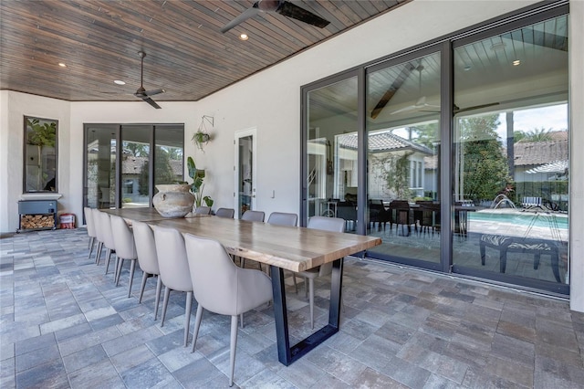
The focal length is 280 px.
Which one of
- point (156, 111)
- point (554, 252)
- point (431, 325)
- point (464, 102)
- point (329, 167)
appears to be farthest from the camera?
point (156, 111)

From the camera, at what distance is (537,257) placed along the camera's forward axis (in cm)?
305

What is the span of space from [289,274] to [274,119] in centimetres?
296

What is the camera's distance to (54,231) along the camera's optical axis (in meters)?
6.53

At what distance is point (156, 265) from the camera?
2.27m

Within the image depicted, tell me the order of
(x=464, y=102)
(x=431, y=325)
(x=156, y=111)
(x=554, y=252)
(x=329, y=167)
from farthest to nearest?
(x=156, y=111)
(x=329, y=167)
(x=464, y=102)
(x=554, y=252)
(x=431, y=325)

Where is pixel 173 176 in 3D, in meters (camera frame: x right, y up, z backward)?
(-3.22, 0.48, -7.59)

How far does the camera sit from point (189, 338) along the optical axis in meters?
1.98

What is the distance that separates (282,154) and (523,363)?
13.4 ft

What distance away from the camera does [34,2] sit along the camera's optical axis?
3391 mm

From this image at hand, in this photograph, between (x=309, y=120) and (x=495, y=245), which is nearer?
(x=495, y=245)

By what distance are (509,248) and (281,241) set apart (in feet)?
9.75

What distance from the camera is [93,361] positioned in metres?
1.72

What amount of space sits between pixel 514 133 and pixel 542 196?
0.85 metres

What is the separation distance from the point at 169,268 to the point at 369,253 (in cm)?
288

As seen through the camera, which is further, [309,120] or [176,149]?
[176,149]

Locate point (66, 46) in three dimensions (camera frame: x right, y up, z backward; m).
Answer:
(-3.59, 2.36, -4.43)

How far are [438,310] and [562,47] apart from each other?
289 cm

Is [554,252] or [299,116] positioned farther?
[299,116]

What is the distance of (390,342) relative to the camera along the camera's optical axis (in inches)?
75.4

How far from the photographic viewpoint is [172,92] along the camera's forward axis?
6691 millimetres

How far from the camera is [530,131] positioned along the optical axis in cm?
324

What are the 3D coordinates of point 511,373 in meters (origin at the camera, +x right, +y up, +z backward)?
(1.27, -1.03, -1.61)
